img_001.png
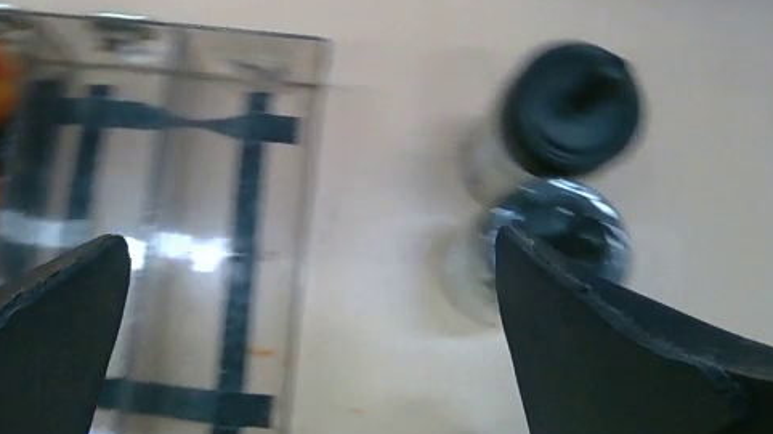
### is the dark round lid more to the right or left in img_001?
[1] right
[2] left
[1] right

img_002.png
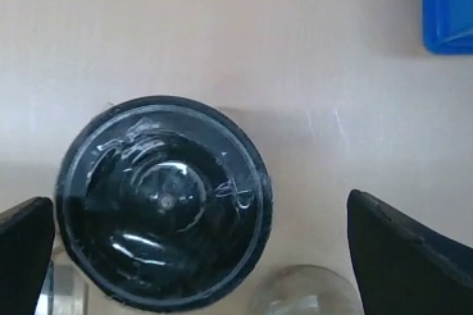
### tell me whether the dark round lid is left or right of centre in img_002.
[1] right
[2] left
[2] left

